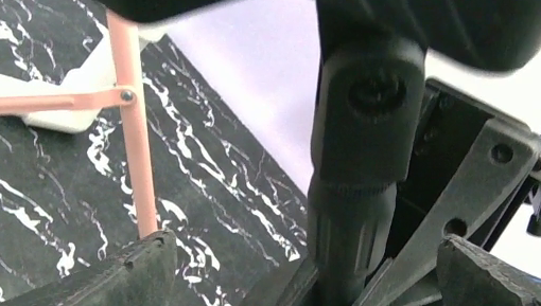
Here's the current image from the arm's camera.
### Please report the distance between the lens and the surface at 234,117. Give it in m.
0.612 m

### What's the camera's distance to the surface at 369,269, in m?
0.136 m

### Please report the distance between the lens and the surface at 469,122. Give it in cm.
18.0 cm

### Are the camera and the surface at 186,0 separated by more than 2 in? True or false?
true

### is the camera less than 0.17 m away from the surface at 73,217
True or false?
false

